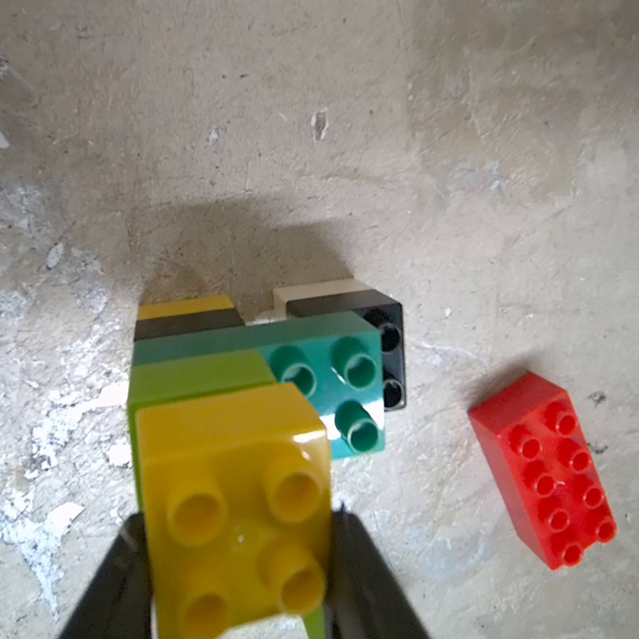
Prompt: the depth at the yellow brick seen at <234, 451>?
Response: approximately 3.2 in

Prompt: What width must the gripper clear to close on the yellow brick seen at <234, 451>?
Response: approximately 1.2 in

